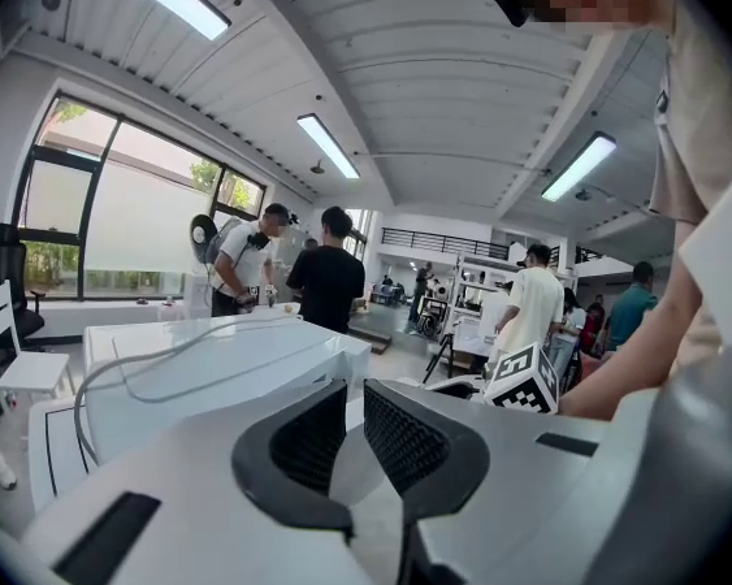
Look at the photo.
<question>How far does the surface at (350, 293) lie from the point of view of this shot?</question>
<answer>The depth of the surface at (350, 293) is 122.2 cm.</answer>
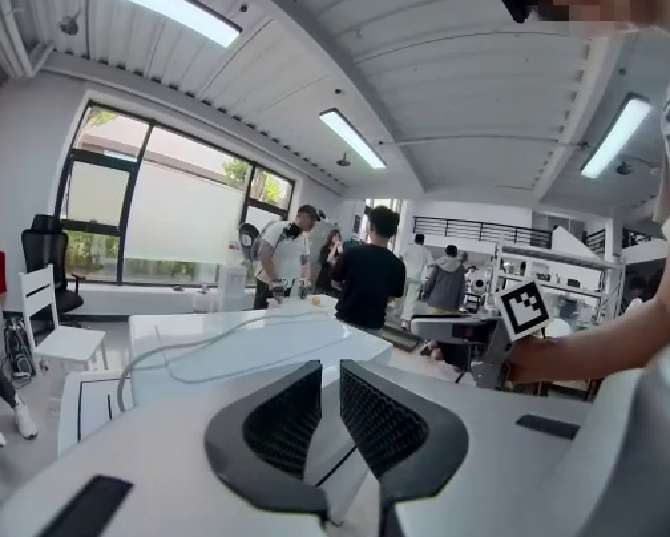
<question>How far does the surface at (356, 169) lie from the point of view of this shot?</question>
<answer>The depth of the surface at (356, 169) is 350.2 cm.</answer>
